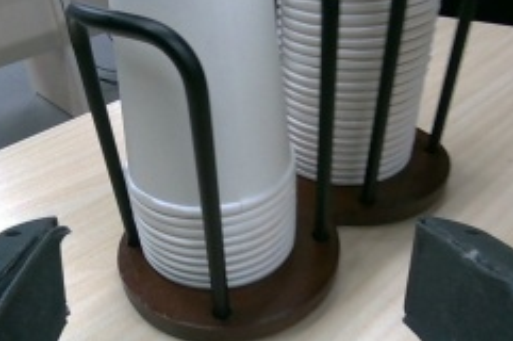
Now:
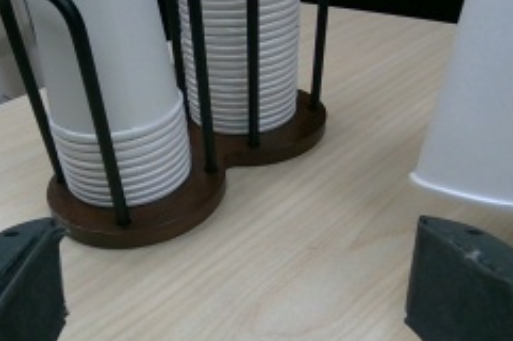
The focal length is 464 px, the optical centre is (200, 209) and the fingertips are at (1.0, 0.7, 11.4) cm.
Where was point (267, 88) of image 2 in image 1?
[393, 131]
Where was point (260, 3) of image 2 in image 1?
[404, 29]
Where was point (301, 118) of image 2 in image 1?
[419, 164]
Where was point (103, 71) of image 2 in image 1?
[218, 135]
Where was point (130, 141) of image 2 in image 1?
[237, 215]
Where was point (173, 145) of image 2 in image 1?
[283, 215]
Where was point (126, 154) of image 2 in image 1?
[231, 230]
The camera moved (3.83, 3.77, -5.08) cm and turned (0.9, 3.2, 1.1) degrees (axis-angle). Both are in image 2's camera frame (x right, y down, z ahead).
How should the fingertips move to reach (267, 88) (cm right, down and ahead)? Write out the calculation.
Match in image 1: (393, 131)
Lens distortion: small
Without the rotation = (393, 131) rotated by (-0.9, -3.2, -1.1) degrees = (361, 137)
Parallax in x = 361 - 267 = 94 px
Pixels from centre = 361 - 200 = 161 px
Depth = (focal length * move right - pixels from centre * move ahead) / parallax = (464 * 3.83 - 161 * (-5.08)) / 94 = (1777.12 - (-817.88)) / 94 = 2595 / 94 = 27.6 cm
Right of the camera = (x - centre x) * depth / focal length = (267 - 200) * 27.6 / 464 = 4.0 cm
Down from the camera = (y - centre y) * depth / focal length = (88 - 209) * 27.6 / 464 = -7.2 cm
From the fingertips = (right, down, depth) - fingertips = (4.0, -7.2, 27.6) - (1.0, 0.7, 11.4) = (3.0, -7.9, 16.2) cm
If I closed now, would that point be between the fingertips? no
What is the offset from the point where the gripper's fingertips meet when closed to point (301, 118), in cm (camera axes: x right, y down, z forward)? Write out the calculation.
Match in image 1: (419, 164)
Lens distortion: small
Without the rotation = (419, 164) rotated by (-0.9, -3.2, -1.1) degrees = (387, 169)
Parallax in x = 387 - 301 = 86 px
Pixels from centre = 387 - 200 = 187 px
Depth = (focal length * move right - pixels from centre * move ahead) / parallax = (464 * 3.83 - 187 * (-5.08)) / 86 = (1777.12 - (-949.96)) / 86 = 2727.08 / 86 = 31.7 cm
Right of the camera = (x - centre x) * depth / focal length = (301 - 200) * 31.7 / 464 = 6.9 cm
Down from the camera = (y - centre y) * depth / focal length = (118 - 209) * 31.7 / 464 = -6.2 cm
From the fingertips = (right, down, depth) - fingertips = (6.9, -6.2, 31.7) - (1.0, 0.7, 11.4) = (5.9, -6.9, 20.3) cm
If I closed now, would that point be between the fingertips? no
